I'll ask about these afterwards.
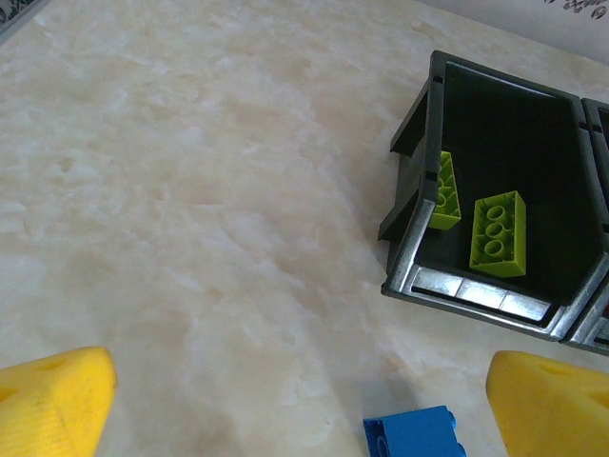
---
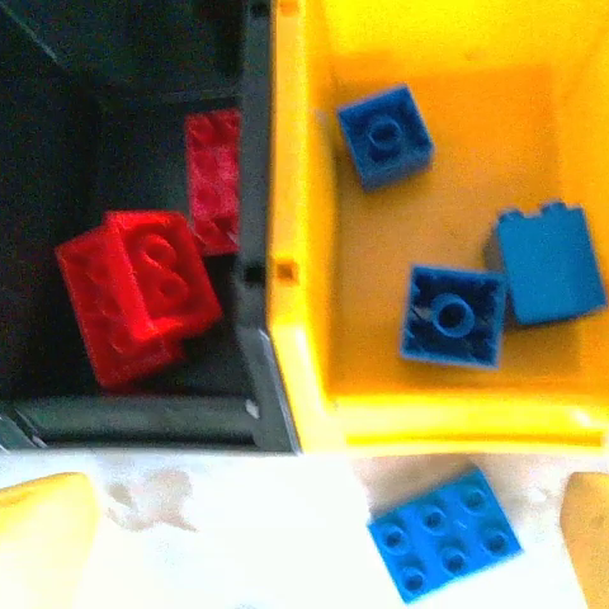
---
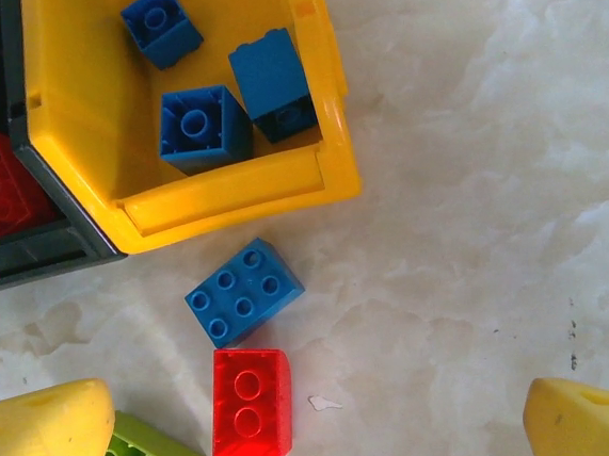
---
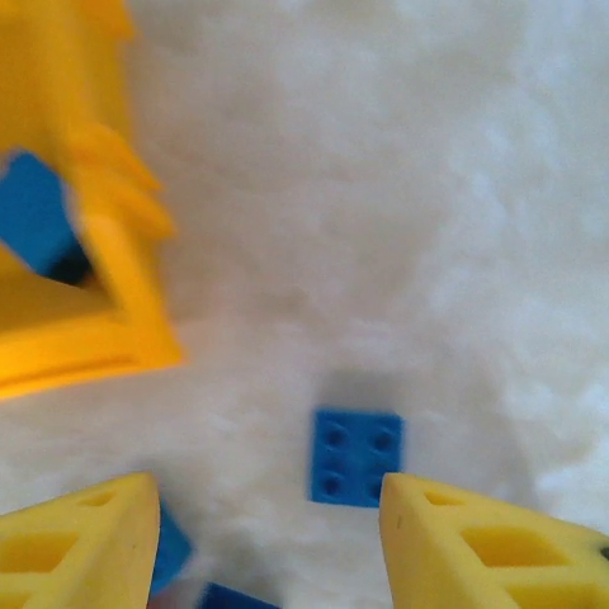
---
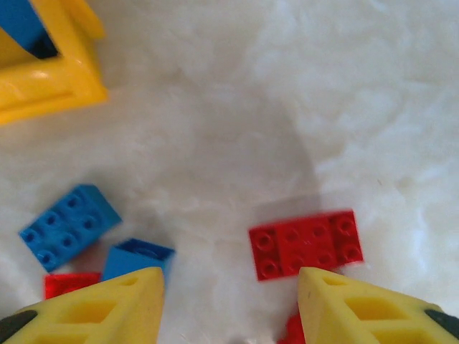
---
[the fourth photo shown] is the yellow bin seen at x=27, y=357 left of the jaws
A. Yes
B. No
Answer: A
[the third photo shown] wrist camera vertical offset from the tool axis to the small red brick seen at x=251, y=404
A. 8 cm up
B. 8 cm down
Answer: B
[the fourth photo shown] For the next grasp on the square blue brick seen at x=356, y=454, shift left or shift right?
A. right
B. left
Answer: A
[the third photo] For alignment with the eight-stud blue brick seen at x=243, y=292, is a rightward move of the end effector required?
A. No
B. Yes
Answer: A
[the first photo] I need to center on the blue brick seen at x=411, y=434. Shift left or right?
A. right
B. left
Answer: A
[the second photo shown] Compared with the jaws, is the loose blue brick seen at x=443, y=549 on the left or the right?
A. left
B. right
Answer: B
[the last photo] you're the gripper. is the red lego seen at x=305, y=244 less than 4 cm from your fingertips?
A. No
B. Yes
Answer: A
